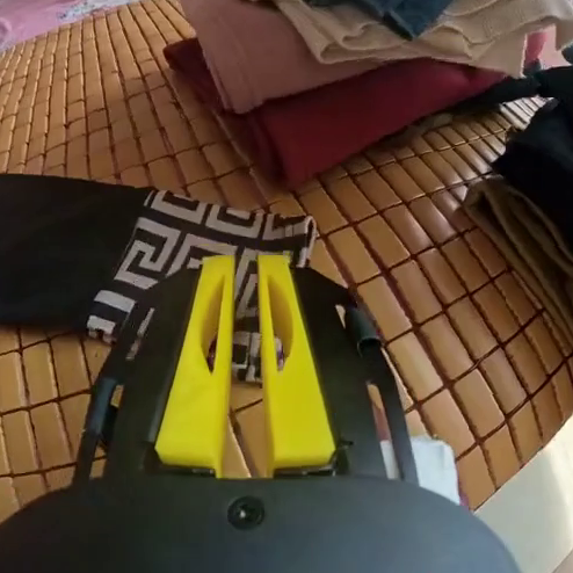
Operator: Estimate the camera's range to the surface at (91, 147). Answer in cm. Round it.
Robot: about 22 centimetres
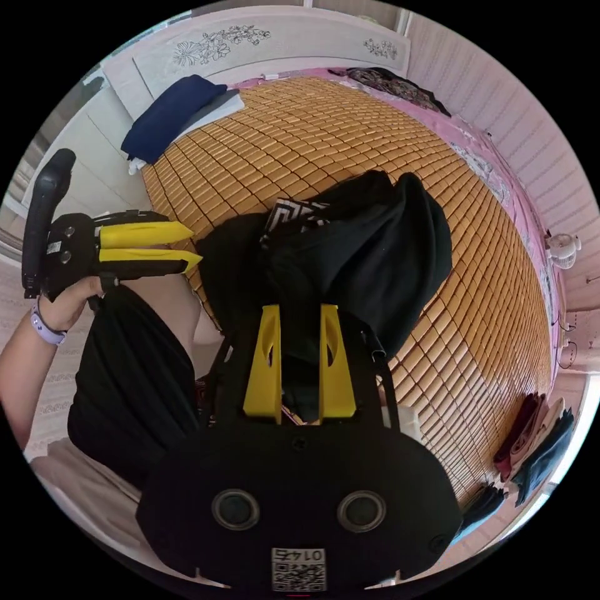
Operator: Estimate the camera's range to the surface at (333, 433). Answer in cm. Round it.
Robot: about 5 centimetres
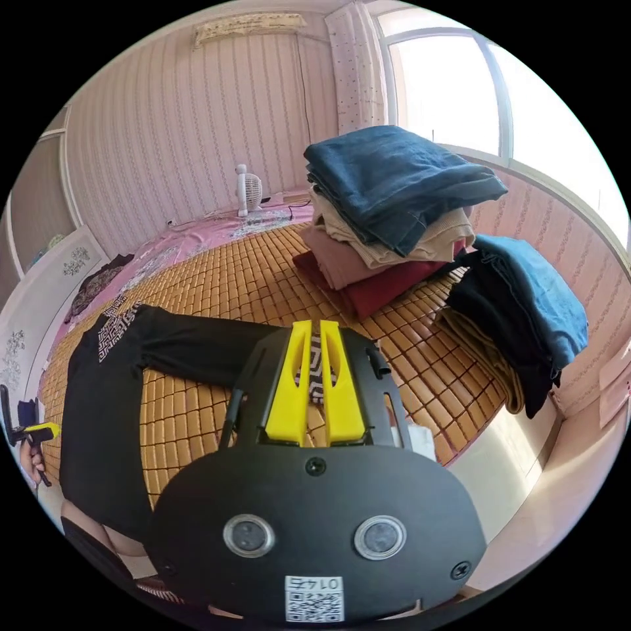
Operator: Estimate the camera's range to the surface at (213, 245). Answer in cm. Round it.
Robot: about 60 centimetres
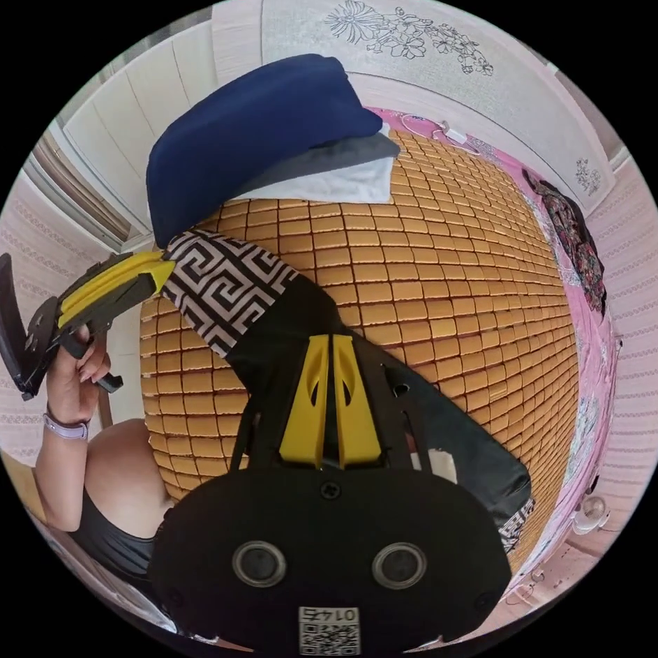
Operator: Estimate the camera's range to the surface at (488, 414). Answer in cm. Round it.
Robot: about 14 centimetres
